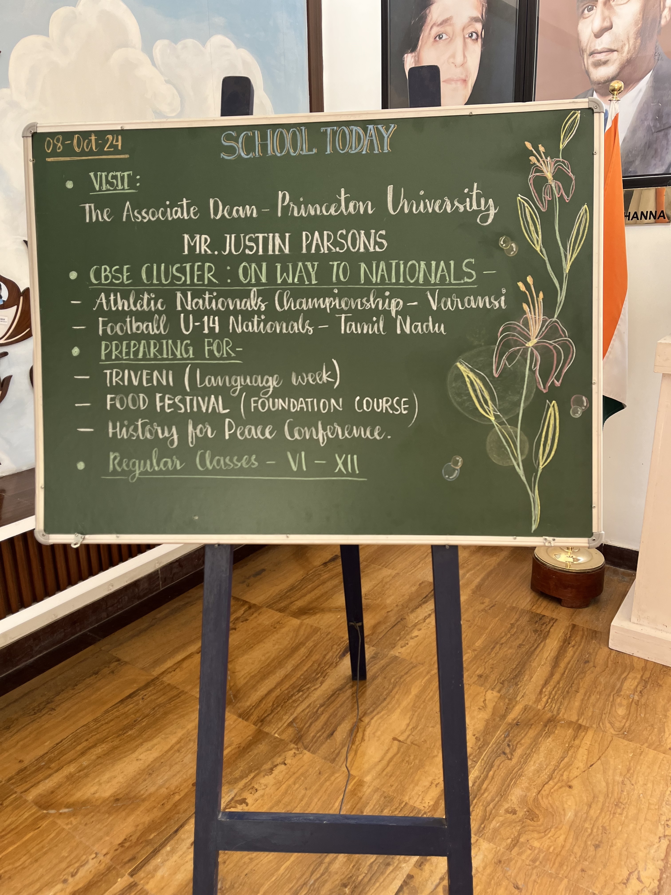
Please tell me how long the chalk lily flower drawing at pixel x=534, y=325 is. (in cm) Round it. approx. 81cm
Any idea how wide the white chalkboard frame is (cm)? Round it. approx. 114cm
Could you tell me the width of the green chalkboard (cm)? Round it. approx. 112cm
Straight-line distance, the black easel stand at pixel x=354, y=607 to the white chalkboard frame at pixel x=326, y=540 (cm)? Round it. approx. 73cm
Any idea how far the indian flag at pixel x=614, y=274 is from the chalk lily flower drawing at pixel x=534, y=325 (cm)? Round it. approx. 117cm
